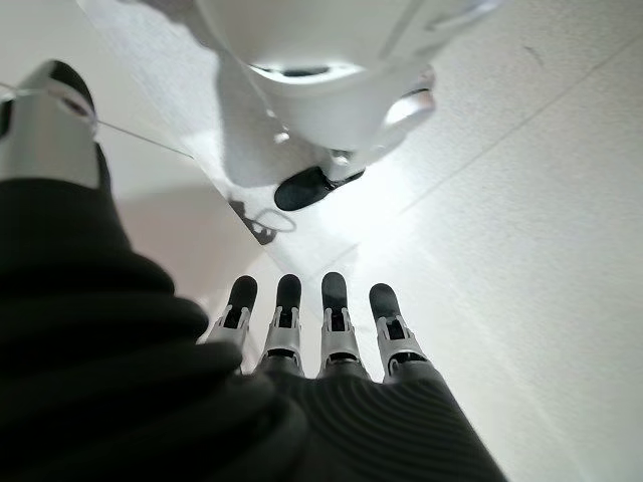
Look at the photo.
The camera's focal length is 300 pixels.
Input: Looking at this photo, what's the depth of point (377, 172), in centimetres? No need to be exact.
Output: 53 cm
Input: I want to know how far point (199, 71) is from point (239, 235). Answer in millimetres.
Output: 311 mm
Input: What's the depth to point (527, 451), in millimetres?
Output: 563 mm
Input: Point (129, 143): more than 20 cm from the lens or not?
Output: Yes
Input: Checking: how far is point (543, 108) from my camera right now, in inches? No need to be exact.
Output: 20 in
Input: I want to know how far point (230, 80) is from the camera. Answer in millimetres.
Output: 518 mm
